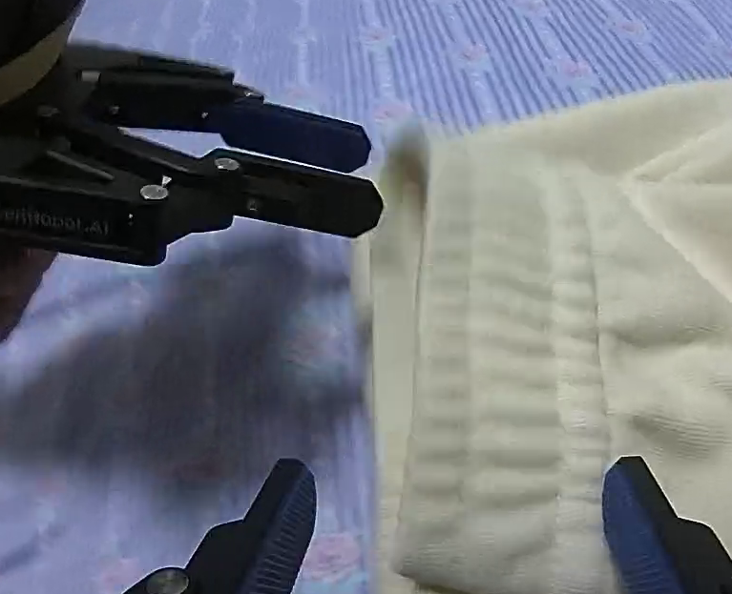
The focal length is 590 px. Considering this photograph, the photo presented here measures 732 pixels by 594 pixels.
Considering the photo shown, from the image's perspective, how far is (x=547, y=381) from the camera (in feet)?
0.476

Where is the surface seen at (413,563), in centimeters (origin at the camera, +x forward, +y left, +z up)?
(12.6, -1.0, -6.1)

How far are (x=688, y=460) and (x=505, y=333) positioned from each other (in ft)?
0.196

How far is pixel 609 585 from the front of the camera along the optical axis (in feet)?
0.384

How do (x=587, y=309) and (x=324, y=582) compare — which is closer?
(x=587, y=309)

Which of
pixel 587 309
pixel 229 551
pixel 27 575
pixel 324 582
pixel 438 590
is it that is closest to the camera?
pixel 229 551

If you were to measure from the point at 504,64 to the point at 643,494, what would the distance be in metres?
0.296

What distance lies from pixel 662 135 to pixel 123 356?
273 millimetres

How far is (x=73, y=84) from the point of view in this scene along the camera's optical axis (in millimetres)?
173

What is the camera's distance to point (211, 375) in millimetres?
260

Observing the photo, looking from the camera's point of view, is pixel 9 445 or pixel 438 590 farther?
pixel 9 445

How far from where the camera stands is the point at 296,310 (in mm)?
265

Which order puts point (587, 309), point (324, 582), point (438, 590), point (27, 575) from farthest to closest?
1. point (27, 575)
2. point (324, 582)
3. point (587, 309)
4. point (438, 590)

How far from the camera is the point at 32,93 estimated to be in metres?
0.153

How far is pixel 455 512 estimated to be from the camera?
0.128m

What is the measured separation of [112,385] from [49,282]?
0.409 feet

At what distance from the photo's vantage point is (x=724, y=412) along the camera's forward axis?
13.0cm

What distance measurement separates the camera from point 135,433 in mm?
256

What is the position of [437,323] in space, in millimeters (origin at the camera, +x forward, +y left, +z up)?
(153, -19, -7)

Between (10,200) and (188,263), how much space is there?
188 millimetres

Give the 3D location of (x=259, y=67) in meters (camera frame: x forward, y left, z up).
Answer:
(0.423, 0.086, 0.175)

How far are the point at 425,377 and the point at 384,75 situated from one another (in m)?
0.269
